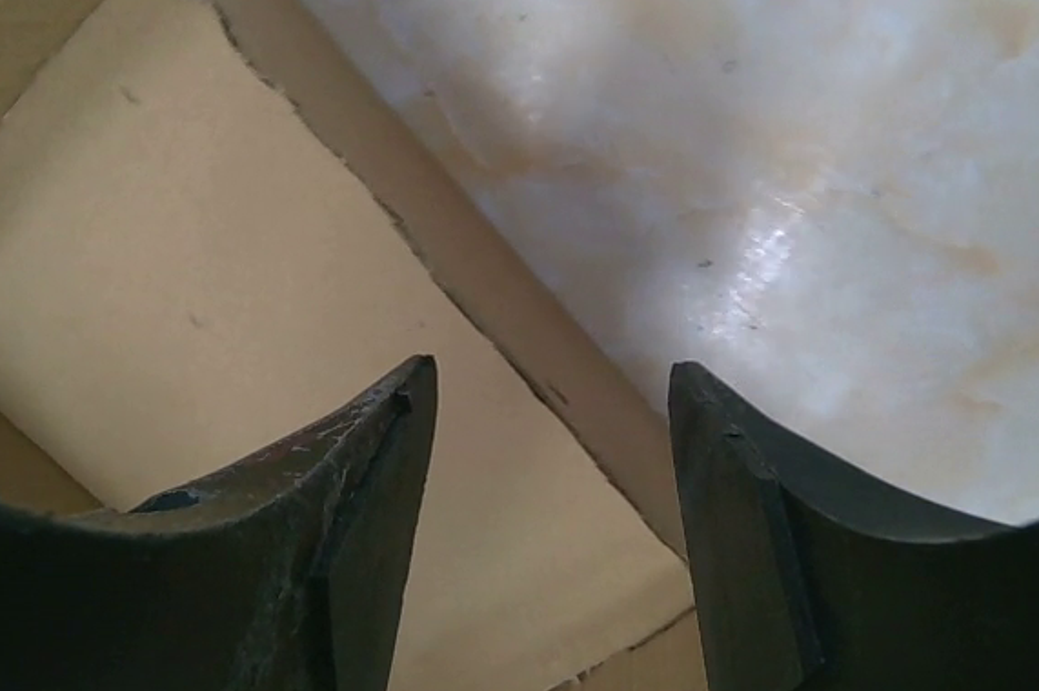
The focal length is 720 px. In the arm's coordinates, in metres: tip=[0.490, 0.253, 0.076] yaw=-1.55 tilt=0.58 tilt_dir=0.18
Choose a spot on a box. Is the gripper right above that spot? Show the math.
Box: at (221, 239)
Where the gripper would land: (566, 294)
Error right in the picture ≈ -0.101 m
Error up in the picture ≈ 0.012 m
Picture right, in the arm's axes = (cos(yaw), sin(yaw)) = (cos(-1.55), sin(-1.55)) = (0.021, -1.000)
Picture up, in the arm's axes = (-sin(yaw), cos(yaw)) = (1.000, 0.021)
Move = error right × picture right + error up × picture up = -0.101 × (0.021, -1.000) + 0.012 × (1.000, 0.021) = (0.010, 0.101) m
Target = tip + move = (0.490, 0.253) + (0.010, 0.101) = (0.500, 0.354) m
Length of the move = √(0.010² + 0.101²) = 0.101 m
Lined up (within 0.02 m)? 0.101 ≥ 0.02, so no
